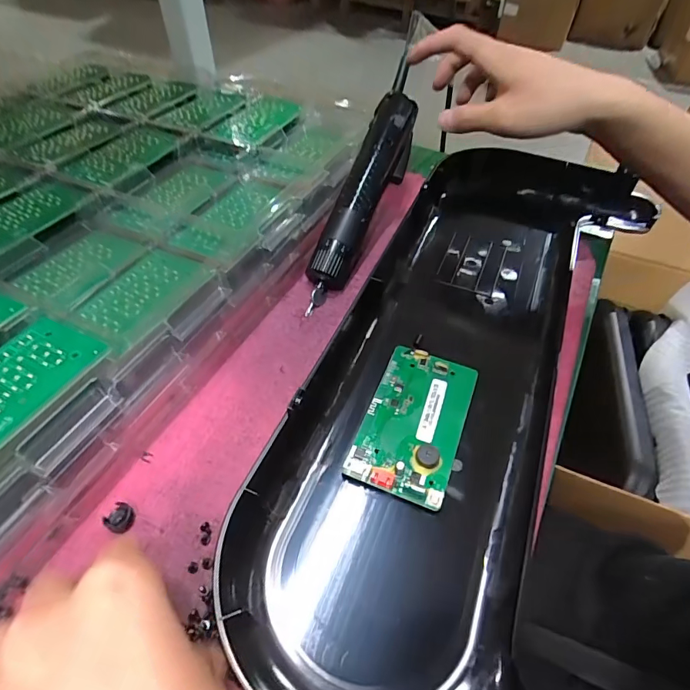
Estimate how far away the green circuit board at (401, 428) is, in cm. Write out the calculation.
Edges: (441, 358), (387, 493)
Real span across the view ~ 9.4 cm
Span in the image = sqrt((441 - 387)**2 + (493 - 358)**2) = 145 px
Focal length ~ 440 px
Depth = focal length * real span / span in the image = 440 * 9.4 / 145 = 28.5 cm
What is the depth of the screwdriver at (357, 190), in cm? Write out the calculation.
Edges: (405, 95), (305, 317)
Real span across the view ~ 21.2 cm
Span in the image = sqrt((405 - 305)**2 + (317 - 95)**2) = 243 px
Depth = focal length * real span / span in the image = 440 * 21.2 / 243 = 38.4 cm
